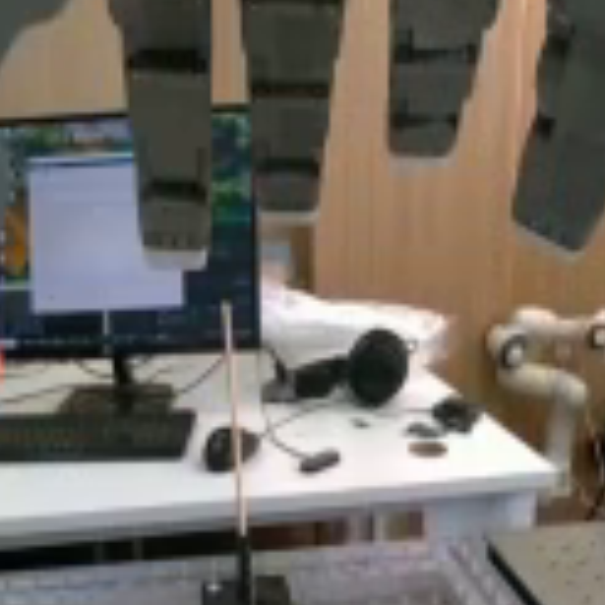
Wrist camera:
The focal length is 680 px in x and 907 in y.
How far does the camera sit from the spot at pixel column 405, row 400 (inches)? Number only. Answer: 48.9
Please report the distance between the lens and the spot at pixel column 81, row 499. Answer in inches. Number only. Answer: 34.5
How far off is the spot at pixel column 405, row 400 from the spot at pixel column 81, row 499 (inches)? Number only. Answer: 24.1
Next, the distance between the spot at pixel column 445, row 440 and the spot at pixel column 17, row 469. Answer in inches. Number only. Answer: 25.8
